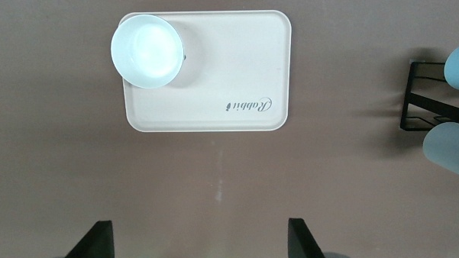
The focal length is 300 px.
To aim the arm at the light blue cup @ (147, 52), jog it 12 cm left and 14 cm up.
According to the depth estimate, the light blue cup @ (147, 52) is 52 cm from the camera.
